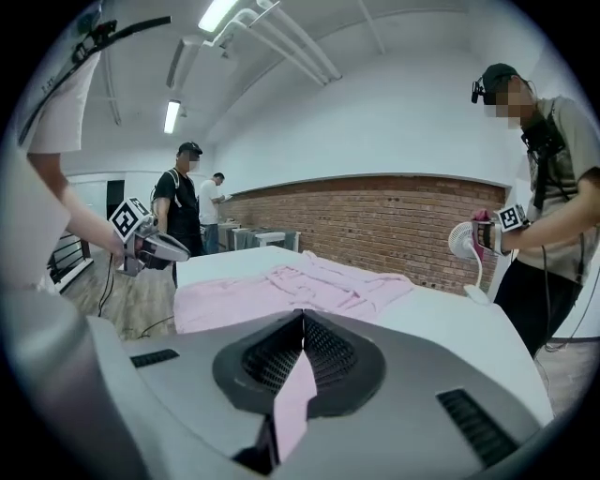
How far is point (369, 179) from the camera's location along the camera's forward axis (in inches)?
52.18

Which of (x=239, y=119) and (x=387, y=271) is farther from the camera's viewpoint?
(x=239, y=119)

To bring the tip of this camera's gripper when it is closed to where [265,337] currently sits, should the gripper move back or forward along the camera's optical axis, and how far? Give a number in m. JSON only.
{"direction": "back", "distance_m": 0.040}

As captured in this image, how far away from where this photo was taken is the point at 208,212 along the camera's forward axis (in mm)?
2125

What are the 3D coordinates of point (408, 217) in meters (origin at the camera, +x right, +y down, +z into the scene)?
(0.992, -0.225, 1.151)

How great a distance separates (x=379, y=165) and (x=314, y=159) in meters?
0.758

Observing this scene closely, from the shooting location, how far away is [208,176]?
3508mm

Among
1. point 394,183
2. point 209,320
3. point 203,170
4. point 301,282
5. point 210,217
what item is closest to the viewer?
point 209,320

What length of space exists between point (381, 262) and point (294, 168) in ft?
5.116

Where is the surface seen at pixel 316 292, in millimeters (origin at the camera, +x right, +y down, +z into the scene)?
(38, 146, 395)

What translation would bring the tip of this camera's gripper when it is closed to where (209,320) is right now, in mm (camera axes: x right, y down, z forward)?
(-195, 116, 143)

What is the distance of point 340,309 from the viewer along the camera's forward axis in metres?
0.306

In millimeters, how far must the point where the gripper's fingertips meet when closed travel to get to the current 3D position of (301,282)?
354

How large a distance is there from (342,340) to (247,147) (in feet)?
10.390

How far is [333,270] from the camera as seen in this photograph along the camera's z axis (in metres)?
0.549

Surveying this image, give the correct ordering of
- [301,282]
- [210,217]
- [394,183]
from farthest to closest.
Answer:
[210,217], [394,183], [301,282]

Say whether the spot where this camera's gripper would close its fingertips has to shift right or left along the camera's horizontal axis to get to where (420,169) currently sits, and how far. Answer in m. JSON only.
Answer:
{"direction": "right", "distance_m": 1.009}

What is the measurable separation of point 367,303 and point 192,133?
4.897 meters

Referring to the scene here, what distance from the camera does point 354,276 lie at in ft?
1.643

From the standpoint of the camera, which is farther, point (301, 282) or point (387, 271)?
point (387, 271)

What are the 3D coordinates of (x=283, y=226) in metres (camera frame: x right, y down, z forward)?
(-0.302, -0.236, 2.157)

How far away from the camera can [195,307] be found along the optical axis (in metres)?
0.277

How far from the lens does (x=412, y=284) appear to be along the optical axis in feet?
1.359

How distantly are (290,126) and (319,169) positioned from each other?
89.7 cm

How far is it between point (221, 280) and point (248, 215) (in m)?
2.552

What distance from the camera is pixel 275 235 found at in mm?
1536

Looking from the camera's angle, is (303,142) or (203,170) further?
(203,170)
